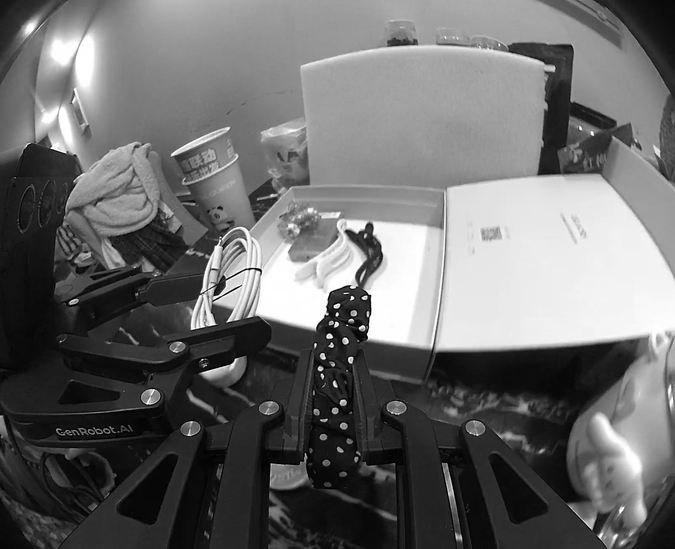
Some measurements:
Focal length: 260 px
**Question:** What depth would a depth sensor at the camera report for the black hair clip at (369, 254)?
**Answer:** Around 28.6 centimeters.

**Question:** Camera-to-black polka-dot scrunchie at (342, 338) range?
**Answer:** Around 11.1 centimeters.

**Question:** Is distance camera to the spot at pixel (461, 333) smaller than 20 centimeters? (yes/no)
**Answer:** Yes.

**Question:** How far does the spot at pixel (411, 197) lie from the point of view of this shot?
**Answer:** Around 30.7 centimeters.

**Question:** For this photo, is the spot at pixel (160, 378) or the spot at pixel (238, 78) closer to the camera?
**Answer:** The spot at pixel (160, 378).

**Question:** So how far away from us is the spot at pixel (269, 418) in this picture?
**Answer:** Around 7.1 centimeters.

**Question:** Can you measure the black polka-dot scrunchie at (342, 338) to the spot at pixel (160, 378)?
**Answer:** Around 7.6 centimeters.

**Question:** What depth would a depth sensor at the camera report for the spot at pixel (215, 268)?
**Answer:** Around 15.0 centimeters.

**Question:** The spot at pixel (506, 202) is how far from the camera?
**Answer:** Around 20.8 centimeters.

